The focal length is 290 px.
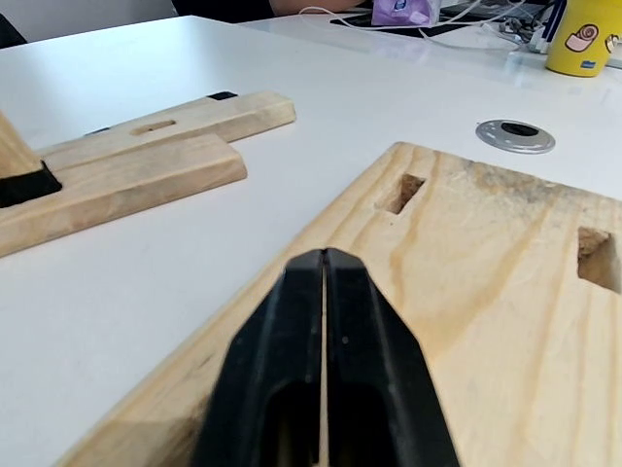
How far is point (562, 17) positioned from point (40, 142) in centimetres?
61.8

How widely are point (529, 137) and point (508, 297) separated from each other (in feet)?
0.656

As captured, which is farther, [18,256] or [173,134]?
[173,134]

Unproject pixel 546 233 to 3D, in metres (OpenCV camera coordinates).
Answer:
(0.098, -0.006, 0.125)

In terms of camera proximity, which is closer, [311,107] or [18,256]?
[18,256]

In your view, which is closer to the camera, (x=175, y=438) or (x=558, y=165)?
(x=175, y=438)

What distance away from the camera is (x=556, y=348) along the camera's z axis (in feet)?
0.291

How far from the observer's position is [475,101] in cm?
30.3

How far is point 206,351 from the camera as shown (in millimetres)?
88

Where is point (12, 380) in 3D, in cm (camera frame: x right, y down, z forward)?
(-10.8, 4.7, 10.3)

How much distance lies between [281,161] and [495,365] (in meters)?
0.179

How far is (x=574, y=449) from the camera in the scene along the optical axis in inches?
2.76

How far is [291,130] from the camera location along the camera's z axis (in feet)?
0.831

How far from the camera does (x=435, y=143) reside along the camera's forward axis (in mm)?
236

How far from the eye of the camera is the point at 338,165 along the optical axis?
0.694 feet

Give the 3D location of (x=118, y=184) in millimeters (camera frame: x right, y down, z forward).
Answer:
(-109, -36, 164)

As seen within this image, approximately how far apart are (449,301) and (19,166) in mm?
212

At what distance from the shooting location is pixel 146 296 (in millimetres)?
130

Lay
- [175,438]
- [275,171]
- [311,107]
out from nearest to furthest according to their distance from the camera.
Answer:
1. [175,438]
2. [275,171]
3. [311,107]

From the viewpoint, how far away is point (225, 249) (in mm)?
151

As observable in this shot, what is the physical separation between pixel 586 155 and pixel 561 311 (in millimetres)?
203

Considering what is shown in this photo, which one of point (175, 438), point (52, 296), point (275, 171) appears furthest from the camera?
point (275, 171)

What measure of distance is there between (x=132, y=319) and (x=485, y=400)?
128mm
